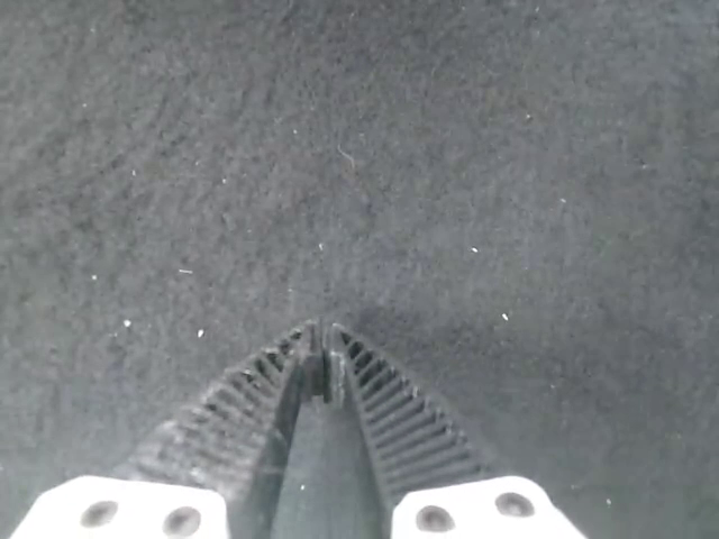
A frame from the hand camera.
What's the distance from my viewpoint to the spot at (x=83, y=420)?
(a) 87 mm
(b) 137 mm
=> (b) 137 mm
Quick one: depth of the spot at (x=160, y=45)?
(a) 271 mm
(b) 150 mm
=> (b) 150 mm
Can you measure the spot at (x=42, y=466) to the spot at (x=83, y=420)? No need to be exact.
=> 17 mm
